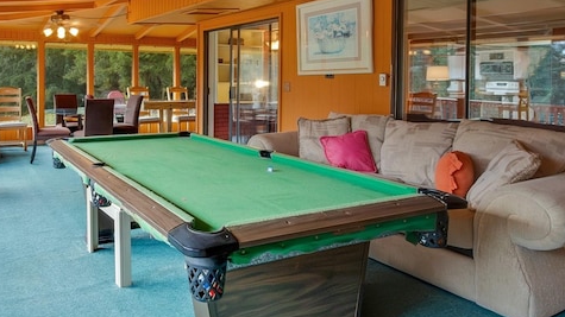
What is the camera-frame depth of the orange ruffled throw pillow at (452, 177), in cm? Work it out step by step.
Opposite edges: (458, 151), (458, 196)
Real size across the line of sight ≈ 28.6 cm
Apparent size = 196 − 151 = 45 px
Focal length ≈ 490 px
Distance = focal length × real size / apparent size = 490 × 28.6 / 45 = 311.4 cm
